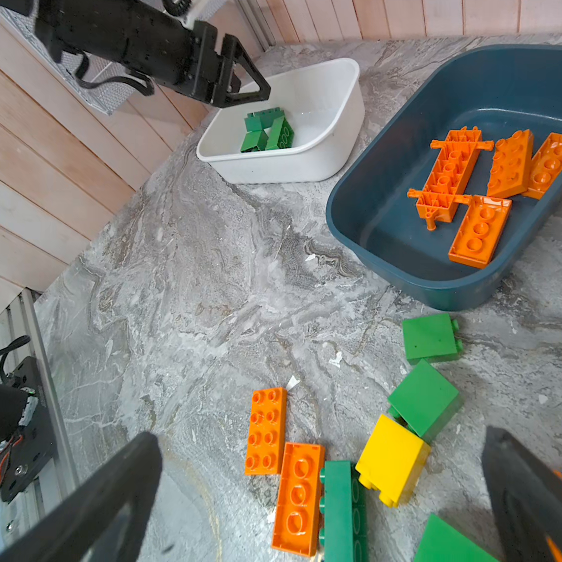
**How big is the sideways gap from the hand to the yellow brick at pixel (395, 454), and which way? Give it in inches. Tell me briefly.**
2.1 in to the right, more or less.

**Would moving the gripper 10 in in its pointing direction leave it still before the green brick at pixel (431, 342)?**
no

**How far above or below the gripper's pointing line does the yellow brick at pixel (395, 454) sit in the in-hand camera? Give it in inches. Tell me briefly.**
4.6 in down.

**left or right for the green brick at pixel (431, 342)
Tell me briefly.**
From what I can see, right.

**How much approach distance remains between the fingertips and the yellow brick at pixel (395, 454)? Give it in inches. Answer in a sentence.**
It's 3.1 in.

